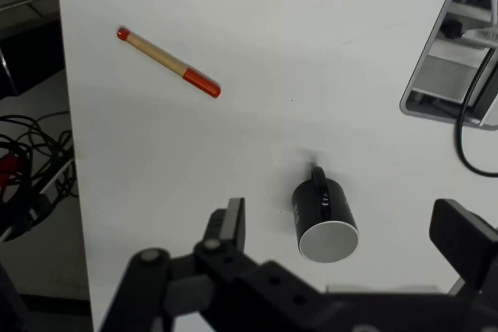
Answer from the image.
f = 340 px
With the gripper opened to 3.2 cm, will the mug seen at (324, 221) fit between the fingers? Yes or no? no
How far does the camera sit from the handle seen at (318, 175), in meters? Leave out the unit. 0.474
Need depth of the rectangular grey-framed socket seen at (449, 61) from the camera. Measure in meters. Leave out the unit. 0.437
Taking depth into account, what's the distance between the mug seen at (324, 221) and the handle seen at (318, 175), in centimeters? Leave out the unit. 6.8
